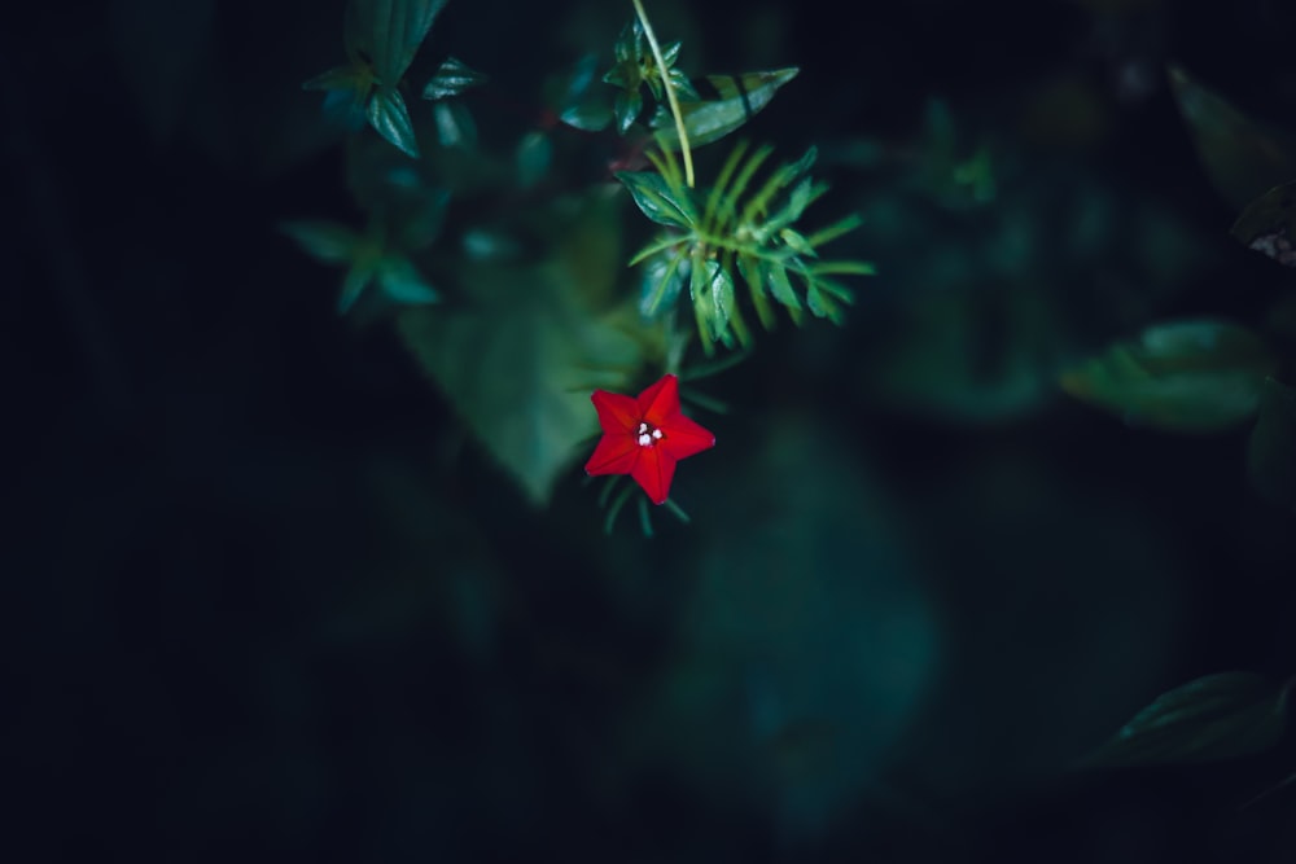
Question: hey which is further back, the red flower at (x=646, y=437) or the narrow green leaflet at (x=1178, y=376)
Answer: The narrow green leaflet is further away.

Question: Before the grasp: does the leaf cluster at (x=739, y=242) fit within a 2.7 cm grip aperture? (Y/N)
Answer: N

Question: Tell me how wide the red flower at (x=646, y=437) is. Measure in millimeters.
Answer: It measures about 19 mm.

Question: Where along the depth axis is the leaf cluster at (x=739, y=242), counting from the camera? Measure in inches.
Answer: Maybe 7.6 in.

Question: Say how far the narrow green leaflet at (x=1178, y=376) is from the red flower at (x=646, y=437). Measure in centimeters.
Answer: It comes to 11.7 cm.

